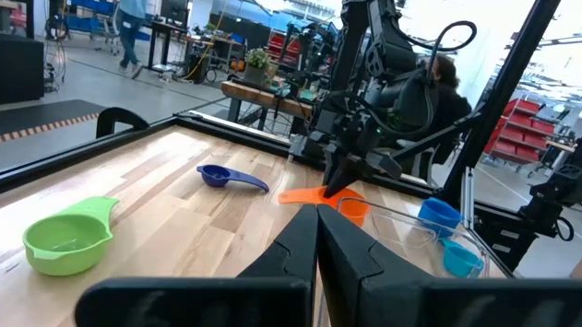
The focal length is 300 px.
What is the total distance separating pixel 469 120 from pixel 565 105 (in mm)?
4626

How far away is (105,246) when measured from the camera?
0.326 m

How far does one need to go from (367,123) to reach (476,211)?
0.480 meters

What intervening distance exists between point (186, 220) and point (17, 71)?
3.472 meters

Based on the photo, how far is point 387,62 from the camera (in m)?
0.469

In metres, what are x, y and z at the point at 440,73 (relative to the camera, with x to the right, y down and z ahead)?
(0.858, -0.519, 1.708)

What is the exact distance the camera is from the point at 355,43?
0.667 meters

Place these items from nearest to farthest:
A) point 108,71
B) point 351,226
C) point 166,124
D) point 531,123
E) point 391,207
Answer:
point 351,226, point 391,207, point 166,124, point 531,123, point 108,71

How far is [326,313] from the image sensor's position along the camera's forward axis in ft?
1.057

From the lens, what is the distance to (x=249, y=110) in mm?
2225

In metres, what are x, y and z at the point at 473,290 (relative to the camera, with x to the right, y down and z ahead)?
(0.022, 0.015, 0.035)

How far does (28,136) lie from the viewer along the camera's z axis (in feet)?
7.504

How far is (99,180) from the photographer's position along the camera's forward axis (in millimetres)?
445

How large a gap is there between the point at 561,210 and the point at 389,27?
64.7 centimetres

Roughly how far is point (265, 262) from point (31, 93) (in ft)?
12.921

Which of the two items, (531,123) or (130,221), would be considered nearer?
(130,221)

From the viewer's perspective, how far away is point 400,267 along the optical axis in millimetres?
62

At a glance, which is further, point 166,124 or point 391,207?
point 166,124

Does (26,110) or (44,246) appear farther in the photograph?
(26,110)

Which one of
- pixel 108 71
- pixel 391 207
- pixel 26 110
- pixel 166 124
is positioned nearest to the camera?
pixel 391 207

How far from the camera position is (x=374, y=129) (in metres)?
0.470

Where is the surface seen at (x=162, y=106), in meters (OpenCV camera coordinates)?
(-1.667, -0.743, 3.880)

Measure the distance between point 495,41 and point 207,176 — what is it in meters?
5.203
